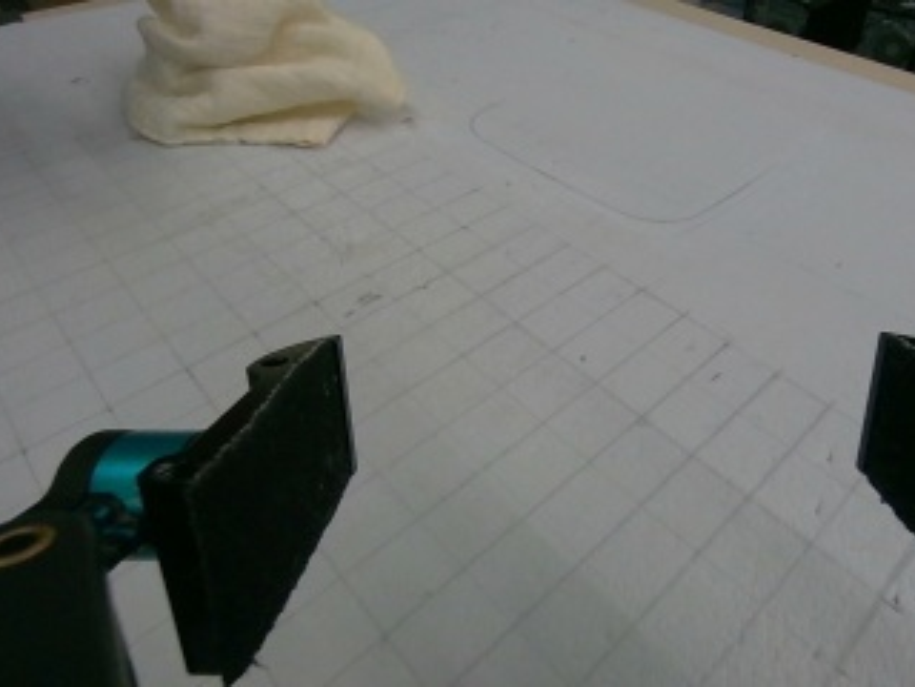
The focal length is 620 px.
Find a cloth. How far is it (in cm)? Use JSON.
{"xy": [255, 67], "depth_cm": 30.7}
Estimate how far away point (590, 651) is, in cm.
14.6
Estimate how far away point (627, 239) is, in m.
0.261
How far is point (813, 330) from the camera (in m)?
0.224
